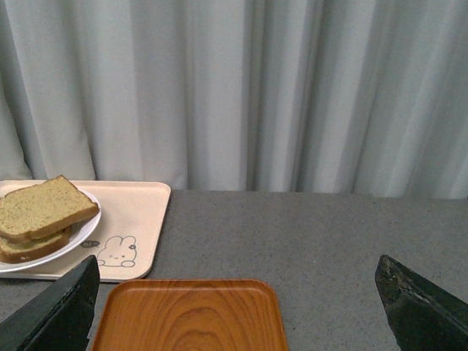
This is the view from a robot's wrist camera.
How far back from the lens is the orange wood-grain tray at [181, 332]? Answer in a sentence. Seen from the camera, the orange wood-grain tray at [181, 332] lies at a depth of 398 mm.
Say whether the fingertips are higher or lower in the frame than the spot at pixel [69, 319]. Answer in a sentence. In the frame, the fingertips appear higher than the spot at pixel [69, 319].
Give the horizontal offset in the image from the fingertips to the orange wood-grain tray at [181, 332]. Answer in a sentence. The side offset from the fingertips to the orange wood-grain tray at [181, 332] works out to 34 mm to the left.
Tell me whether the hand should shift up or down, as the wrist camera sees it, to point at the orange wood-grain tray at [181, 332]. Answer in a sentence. The gripper, to aim squarely at the orange wood-grain tray at [181, 332], must move in the image down.
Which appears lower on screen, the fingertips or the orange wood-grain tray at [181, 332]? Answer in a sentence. In the image, the orange wood-grain tray at [181, 332] appears lower than the fingertips.
